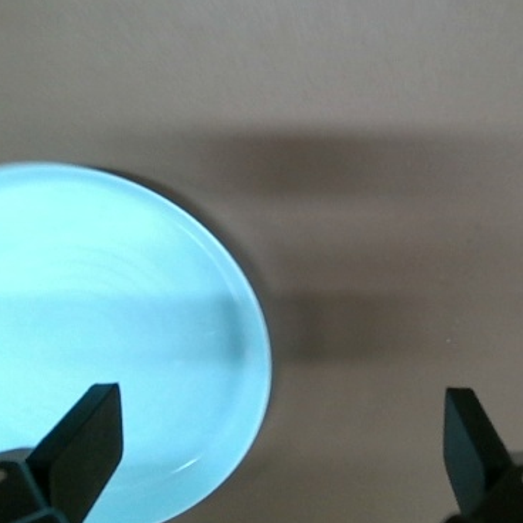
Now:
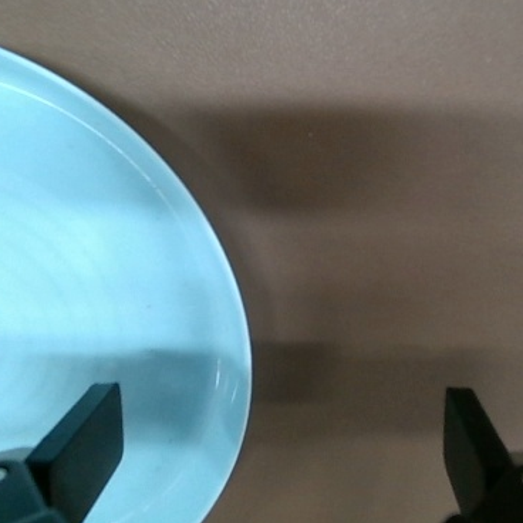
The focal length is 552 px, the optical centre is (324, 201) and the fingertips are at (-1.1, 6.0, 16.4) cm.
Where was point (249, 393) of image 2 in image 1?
[270, 348]
